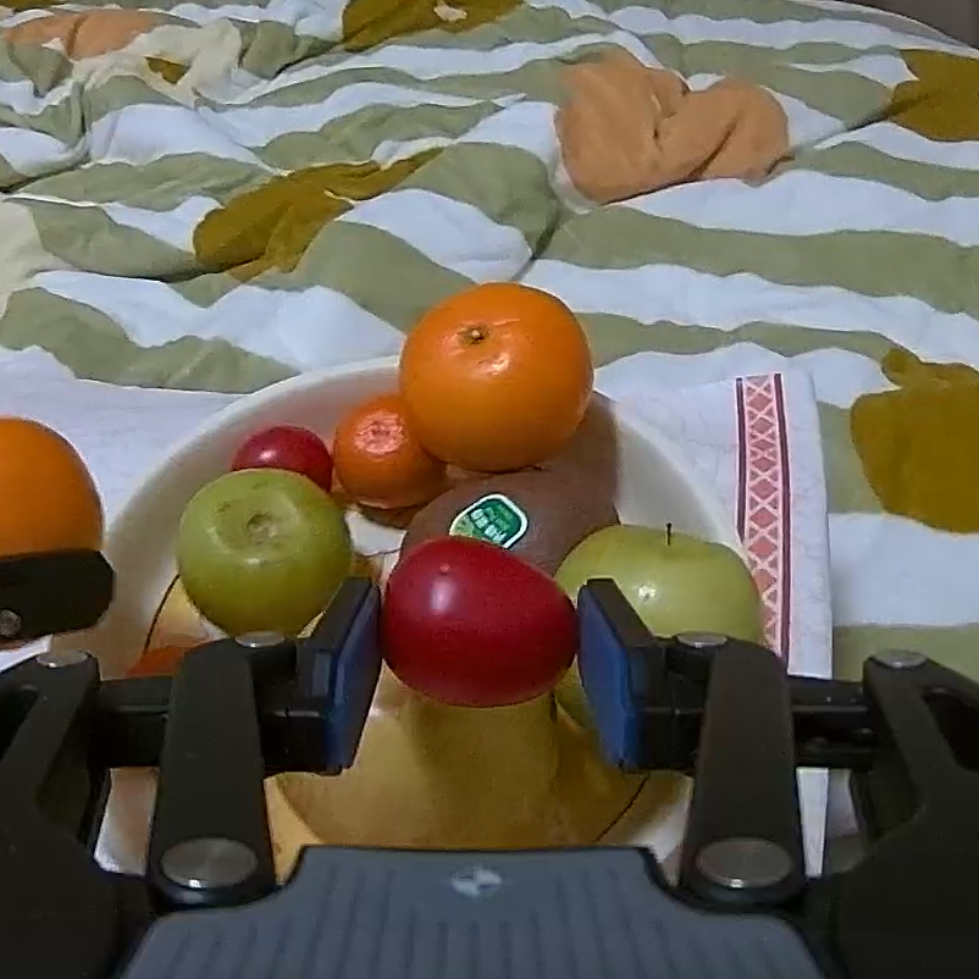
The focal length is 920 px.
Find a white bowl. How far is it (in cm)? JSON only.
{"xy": [659, 488], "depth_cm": 27.1}
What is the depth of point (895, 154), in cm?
75.8
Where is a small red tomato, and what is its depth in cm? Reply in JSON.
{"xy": [476, 626], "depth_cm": 13.4}
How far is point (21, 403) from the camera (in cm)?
38.0
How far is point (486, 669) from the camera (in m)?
0.135
